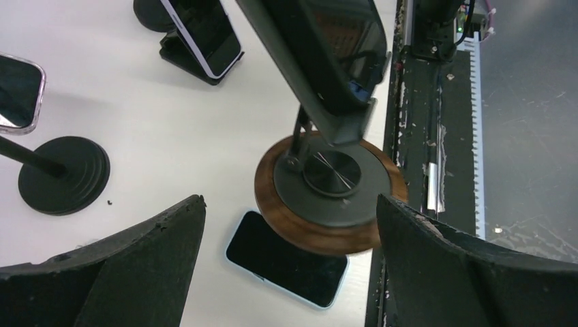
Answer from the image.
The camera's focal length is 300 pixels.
Operator: From the viewpoint of someone looking back toward the camera, is the black rail @ 416,136 on their right or left?
Robot: left
Operator: Ranking the objects by how close they appear to the image's bottom edge, closest first, does the black rail @ 416,136 rank above the flat phone @ 286,260?
Robot: no
Operator: In a y-up frame laid over the photo, is the y component of the offset vector from the black rail @ 416,136 toward the flat phone @ 286,260 negative or positive?
Robot: negative
Operator: If someone pokes the right side of the black rail @ 416,136 from the camera's perspective, does it slide farther or closer with respect to the flat phone @ 286,260?
Robot: closer
